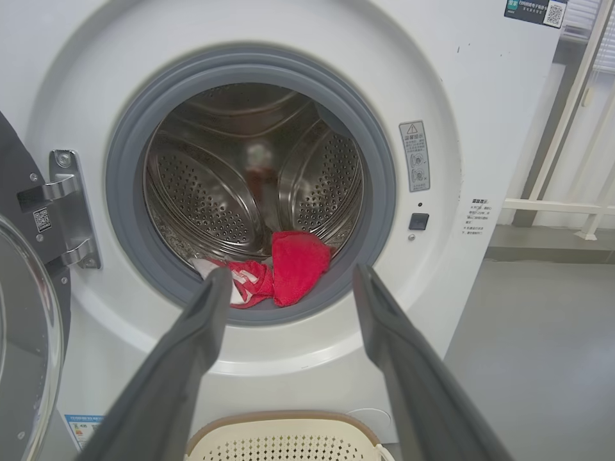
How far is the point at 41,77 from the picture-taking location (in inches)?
10.63

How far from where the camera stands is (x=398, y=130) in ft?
1.164

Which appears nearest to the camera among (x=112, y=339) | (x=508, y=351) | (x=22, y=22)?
(x=22, y=22)

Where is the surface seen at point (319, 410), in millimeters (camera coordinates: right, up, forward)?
(20, -296, 499)

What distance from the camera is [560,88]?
1358mm

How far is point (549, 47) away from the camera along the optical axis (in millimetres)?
323

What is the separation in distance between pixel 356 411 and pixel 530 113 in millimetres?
488

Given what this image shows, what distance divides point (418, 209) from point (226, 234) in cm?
48.6

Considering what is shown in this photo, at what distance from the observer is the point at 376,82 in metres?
0.331

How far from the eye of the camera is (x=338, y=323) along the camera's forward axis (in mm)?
452

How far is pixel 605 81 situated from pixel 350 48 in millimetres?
1690

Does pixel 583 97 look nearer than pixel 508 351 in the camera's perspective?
No

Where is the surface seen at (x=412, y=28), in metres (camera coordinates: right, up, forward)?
(0.098, 0.188, 0.301)

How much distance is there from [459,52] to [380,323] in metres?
0.332

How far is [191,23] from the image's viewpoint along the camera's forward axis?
0.942 feet

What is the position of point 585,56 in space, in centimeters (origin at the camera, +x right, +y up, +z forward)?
(112.6, 70.9, 129.4)

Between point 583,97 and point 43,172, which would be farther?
point 583,97

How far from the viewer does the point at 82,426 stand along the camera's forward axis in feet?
1.467

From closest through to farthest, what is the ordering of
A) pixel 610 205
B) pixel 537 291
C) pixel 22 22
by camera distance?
pixel 22 22, pixel 537 291, pixel 610 205

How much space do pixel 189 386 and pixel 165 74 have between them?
321 mm

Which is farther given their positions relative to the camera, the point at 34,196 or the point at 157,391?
the point at 34,196

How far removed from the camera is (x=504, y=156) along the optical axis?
366 millimetres

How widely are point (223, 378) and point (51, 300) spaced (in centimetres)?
29.6
